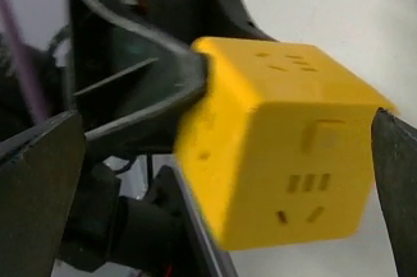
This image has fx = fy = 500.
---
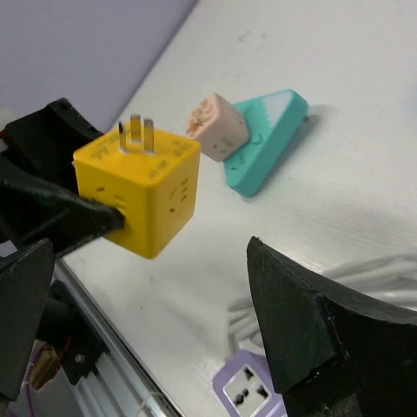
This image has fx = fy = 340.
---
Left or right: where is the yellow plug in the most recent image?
left

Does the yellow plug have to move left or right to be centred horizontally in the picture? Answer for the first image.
left

